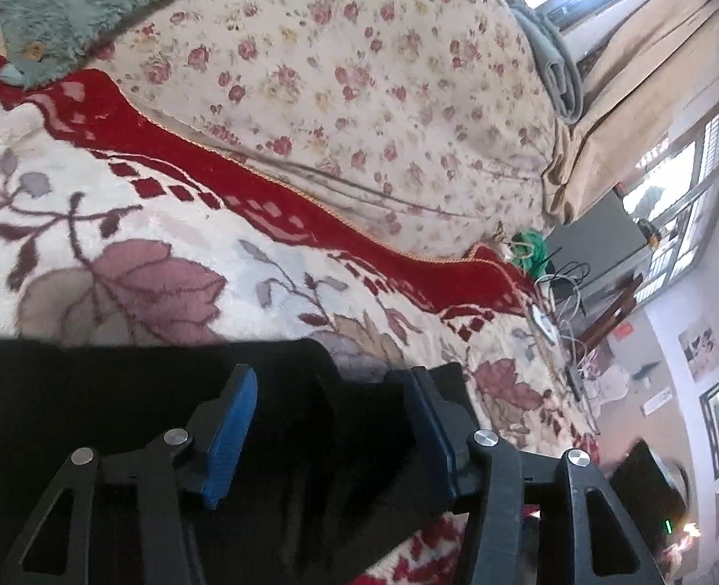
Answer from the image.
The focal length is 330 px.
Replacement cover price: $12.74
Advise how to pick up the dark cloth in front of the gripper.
Pinch a fold and lift gently
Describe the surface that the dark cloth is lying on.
It is lying on a soft, cream-coloured textile with a leafy pattern and a red border.
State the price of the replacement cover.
$12.74
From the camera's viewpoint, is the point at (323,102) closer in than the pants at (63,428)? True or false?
False.
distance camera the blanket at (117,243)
Roughly 0.168 m from the viewpoint.
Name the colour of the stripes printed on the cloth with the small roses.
No stripes; it has a floral print
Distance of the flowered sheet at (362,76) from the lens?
0.412 m from the camera.
